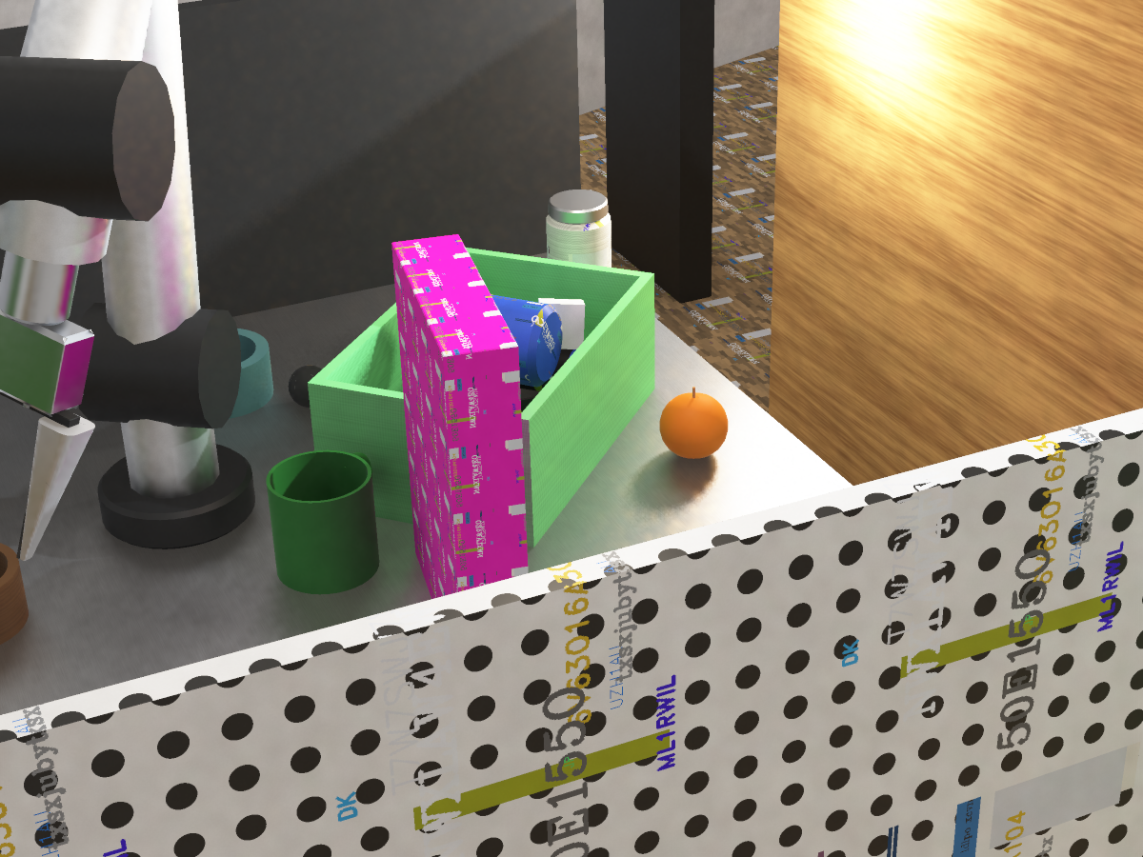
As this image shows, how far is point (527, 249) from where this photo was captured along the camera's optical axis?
2.099 metres

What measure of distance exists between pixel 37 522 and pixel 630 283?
0.670 meters

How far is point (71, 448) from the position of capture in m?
1.248

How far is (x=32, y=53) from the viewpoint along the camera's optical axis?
1213 mm

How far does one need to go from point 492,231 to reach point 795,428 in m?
0.482

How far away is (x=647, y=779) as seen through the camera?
3.302 feet

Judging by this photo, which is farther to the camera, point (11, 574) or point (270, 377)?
point (270, 377)

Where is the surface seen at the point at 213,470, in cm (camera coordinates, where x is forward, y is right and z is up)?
(161.4, -30.3, -3.6)

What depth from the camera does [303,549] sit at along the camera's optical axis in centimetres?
150.7

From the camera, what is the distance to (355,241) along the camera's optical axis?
6.587ft

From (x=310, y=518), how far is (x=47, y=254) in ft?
1.218

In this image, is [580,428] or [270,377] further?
[270,377]

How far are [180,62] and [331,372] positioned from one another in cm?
28.6

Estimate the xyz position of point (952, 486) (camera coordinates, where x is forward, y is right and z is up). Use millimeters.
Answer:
(1007, 201, -30)

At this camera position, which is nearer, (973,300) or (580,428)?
(580,428)

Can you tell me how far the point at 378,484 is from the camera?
161.0cm

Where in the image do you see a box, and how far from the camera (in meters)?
(459, 419), 1.296 meters

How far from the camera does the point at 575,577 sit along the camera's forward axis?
0.934 m
